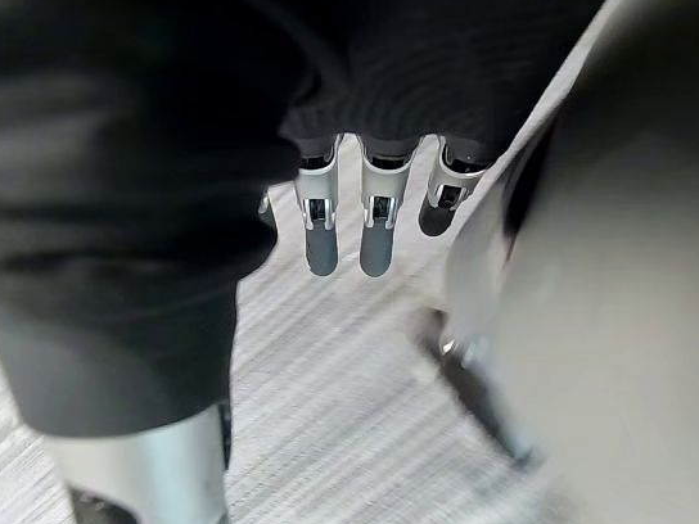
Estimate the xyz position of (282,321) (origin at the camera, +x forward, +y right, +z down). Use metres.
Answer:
(0.647, -0.114, 0.101)

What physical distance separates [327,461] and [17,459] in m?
0.71

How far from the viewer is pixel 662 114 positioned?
4.47 inches

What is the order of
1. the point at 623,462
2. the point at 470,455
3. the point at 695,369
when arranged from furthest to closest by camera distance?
the point at 470,455 → the point at 623,462 → the point at 695,369

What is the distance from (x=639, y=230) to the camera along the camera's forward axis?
12.1cm

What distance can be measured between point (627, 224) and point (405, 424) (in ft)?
1.55

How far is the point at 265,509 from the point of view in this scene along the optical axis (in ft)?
1.84

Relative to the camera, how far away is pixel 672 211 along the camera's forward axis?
112mm

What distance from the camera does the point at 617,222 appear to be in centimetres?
12.7

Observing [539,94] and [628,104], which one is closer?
[539,94]

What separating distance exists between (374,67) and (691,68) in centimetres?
10.2

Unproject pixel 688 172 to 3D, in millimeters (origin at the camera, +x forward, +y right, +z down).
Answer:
(109, 95, -25)

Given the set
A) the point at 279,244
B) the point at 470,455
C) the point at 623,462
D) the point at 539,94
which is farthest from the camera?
the point at 279,244

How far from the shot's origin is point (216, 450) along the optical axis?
5.9cm

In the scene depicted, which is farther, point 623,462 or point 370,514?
point 370,514

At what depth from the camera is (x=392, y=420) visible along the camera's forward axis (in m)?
0.54

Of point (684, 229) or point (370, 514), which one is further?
point (370, 514)

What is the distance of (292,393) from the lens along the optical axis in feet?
1.98

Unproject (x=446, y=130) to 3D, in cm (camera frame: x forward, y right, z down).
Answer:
(8.5, 2.1, -2.8)

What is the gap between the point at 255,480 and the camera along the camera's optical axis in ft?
1.91

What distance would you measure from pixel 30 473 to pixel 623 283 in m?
1.05

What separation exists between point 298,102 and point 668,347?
0.419ft

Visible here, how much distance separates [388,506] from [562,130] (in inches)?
20.70
